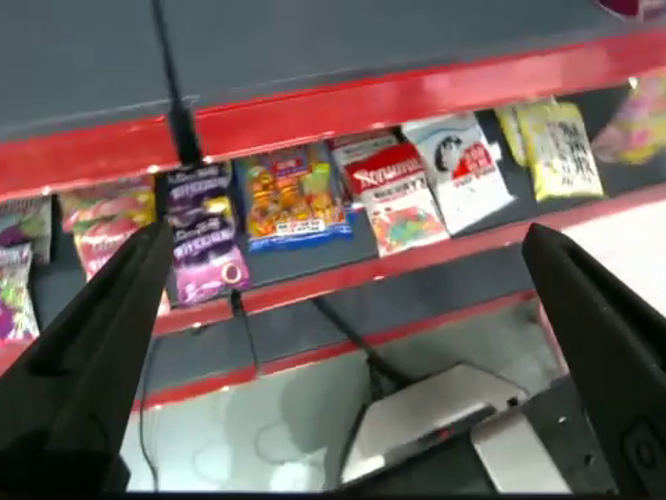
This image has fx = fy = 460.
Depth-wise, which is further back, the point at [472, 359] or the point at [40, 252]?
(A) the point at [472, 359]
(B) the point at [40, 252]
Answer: (A)
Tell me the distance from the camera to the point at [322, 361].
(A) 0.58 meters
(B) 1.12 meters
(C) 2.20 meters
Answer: (B)
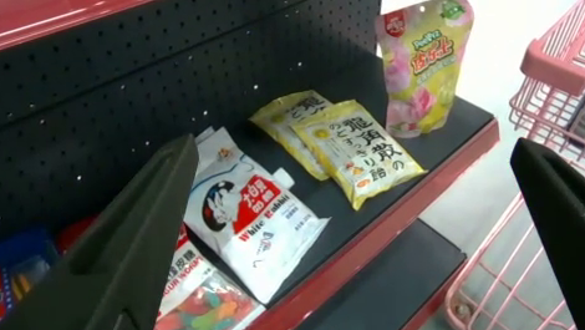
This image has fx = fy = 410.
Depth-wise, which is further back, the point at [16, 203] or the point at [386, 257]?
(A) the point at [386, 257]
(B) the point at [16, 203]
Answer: (A)
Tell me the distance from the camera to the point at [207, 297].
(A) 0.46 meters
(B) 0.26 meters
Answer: (A)
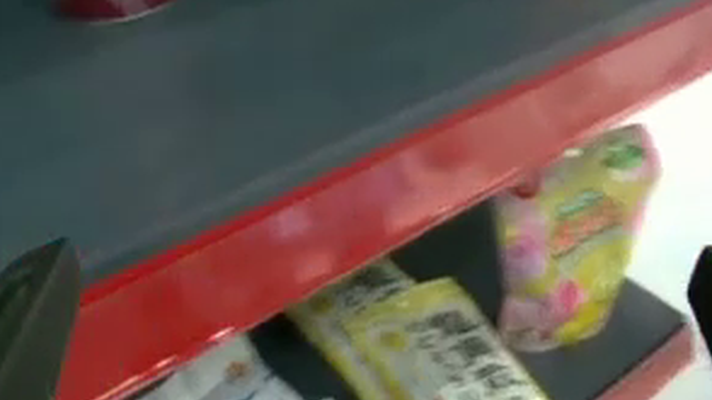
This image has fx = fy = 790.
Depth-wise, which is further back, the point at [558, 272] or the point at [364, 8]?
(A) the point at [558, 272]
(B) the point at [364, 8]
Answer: (A)
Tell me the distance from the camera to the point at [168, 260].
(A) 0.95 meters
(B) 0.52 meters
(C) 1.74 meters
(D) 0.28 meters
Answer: (D)
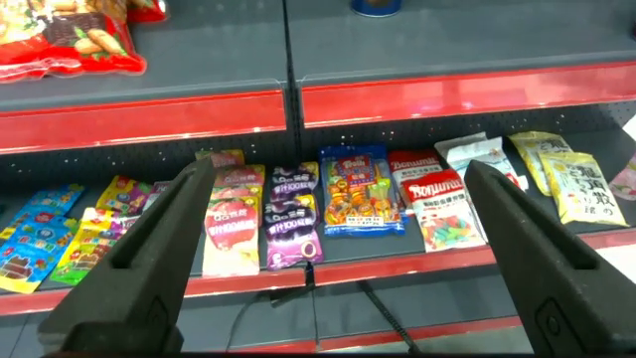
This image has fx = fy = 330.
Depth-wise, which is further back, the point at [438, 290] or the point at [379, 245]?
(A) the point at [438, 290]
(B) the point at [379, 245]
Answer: (A)
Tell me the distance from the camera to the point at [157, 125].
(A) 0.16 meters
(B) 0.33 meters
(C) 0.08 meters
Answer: (B)
